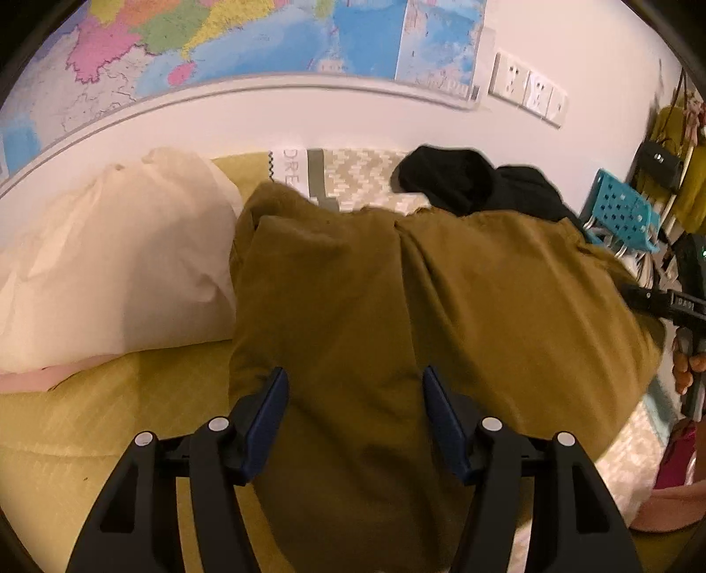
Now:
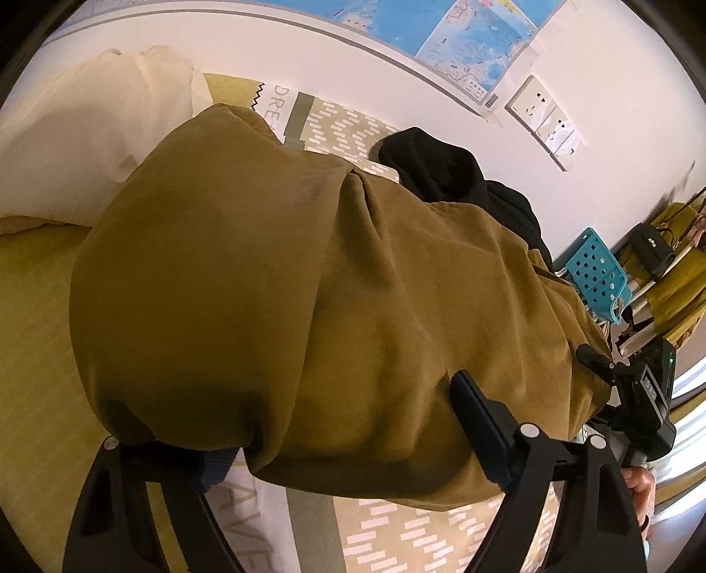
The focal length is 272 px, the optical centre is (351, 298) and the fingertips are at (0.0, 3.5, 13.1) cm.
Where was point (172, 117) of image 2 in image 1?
[217, 219]
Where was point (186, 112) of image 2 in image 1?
[228, 212]
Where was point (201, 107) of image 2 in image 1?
[237, 202]
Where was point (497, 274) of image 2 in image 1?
[552, 279]
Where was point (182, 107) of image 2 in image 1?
[222, 209]
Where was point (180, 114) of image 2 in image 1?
[223, 215]
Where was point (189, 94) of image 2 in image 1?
[219, 192]
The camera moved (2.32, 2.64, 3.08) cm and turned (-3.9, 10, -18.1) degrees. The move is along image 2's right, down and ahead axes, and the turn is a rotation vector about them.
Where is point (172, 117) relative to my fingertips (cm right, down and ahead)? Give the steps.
In image 1: (217, 219)
Lens distortion: too large to triangulate
Estimated depth ≈ 13.8 cm
Right of the camera ≈ -13.7 cm
Down from the camera ≈ -13.9 cm
From the fingertips = (right, down, depth) - fingertips = (-13.7, -13.9, 13.8) - (0.0, 3.5, 13.1) = (-13.7, -17.4, 0.7) cm
Would the fingertips close on that exact spot? no
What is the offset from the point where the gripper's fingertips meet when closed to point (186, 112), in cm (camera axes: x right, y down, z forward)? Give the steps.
In image 1: (228, 212)
Lens distortion: too large to triangulate
Estimated depth ≈ 14.8 cm
Right of the camera ≈ -13.2 cm
Down from the camera ≈ -14.8 cm
From the fingertips = (right, down, depth) - fingertips = (-13.2, -14.8, 14.8) - (0.0, 3.5, 13.1) = (-13.2, -18.3, 1.7) cm
Would the fingertips close on that exact spot? no
